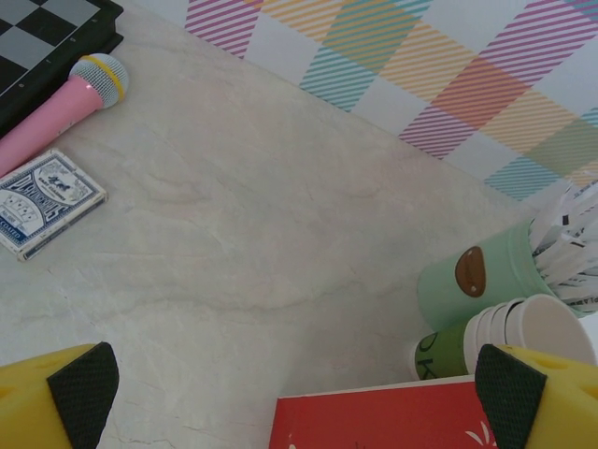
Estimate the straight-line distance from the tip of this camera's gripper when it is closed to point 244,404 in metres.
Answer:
0.28

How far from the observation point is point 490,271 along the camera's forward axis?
37.4 cm

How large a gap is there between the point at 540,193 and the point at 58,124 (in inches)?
27.68

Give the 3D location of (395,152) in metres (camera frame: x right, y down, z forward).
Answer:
(0.158, -0.114, 0.569)

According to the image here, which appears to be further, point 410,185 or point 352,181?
point 410,185

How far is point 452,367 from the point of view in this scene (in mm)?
350

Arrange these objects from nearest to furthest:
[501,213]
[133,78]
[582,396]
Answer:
[582,396] → [133,78] → [501,213]

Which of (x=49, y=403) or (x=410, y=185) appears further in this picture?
(x=410, y=185)

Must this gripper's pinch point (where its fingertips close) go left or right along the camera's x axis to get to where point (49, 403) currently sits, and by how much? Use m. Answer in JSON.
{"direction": "left", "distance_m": 0.047}

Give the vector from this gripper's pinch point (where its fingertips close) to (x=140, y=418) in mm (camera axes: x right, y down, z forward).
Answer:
(-126, 123, 205)

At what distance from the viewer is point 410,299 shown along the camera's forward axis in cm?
45.9

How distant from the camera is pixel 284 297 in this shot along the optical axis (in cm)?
39.4

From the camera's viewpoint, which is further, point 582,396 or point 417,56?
point 417,56

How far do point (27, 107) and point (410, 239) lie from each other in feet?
1.50

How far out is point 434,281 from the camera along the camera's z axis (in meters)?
0.44

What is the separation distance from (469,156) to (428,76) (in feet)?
0.55

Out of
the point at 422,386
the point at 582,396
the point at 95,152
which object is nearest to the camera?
the point at 582,396

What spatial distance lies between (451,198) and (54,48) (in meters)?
0.55

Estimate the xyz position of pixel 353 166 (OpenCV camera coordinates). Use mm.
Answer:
(85, -83, 519)

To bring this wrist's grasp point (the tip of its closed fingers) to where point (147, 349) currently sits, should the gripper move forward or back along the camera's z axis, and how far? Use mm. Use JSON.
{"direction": "forward", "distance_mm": 229}

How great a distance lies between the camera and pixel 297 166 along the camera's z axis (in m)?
0.48

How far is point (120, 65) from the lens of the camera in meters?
0.39

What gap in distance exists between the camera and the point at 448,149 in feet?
1.91

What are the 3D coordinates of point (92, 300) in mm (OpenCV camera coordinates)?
(-177, 66, 321)

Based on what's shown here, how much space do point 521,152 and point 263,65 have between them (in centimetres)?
41.2

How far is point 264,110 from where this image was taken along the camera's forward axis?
497 mm

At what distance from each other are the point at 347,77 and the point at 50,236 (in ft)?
1.35
